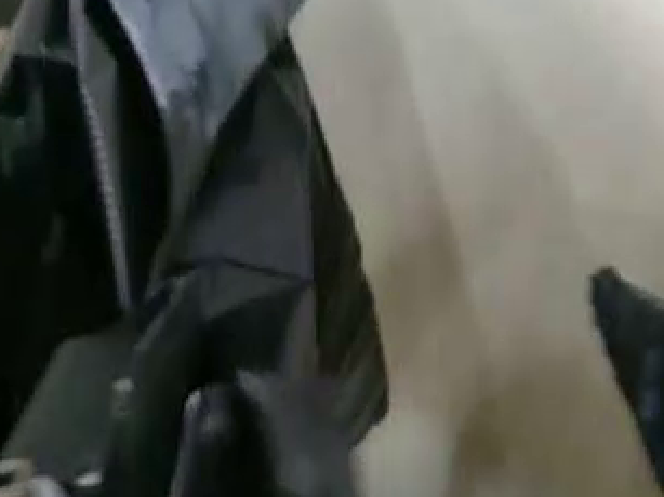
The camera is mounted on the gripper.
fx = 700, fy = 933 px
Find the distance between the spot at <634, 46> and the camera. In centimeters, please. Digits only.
17.8
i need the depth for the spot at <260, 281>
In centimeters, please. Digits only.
13.5
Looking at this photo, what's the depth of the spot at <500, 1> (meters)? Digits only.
0.194
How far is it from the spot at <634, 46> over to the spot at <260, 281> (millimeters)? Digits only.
107
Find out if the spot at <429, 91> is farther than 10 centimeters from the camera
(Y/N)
Y.
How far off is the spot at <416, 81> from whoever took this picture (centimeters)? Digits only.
22.3
